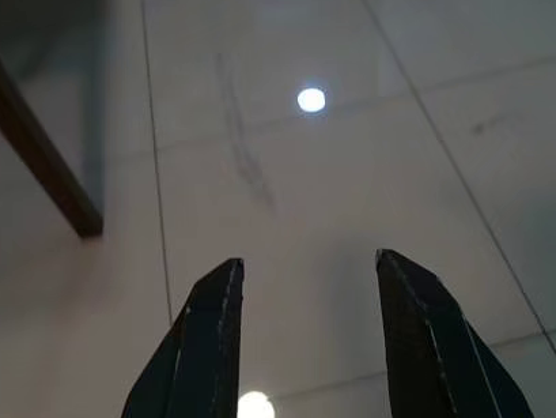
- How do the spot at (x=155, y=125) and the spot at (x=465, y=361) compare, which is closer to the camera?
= spot at (x=465, y=361)
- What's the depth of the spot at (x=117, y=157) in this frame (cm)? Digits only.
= 112.0
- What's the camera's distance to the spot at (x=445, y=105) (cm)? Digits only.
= 108.2
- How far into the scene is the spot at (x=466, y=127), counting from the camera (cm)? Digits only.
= 104.1
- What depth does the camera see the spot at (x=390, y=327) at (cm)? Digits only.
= 10.1
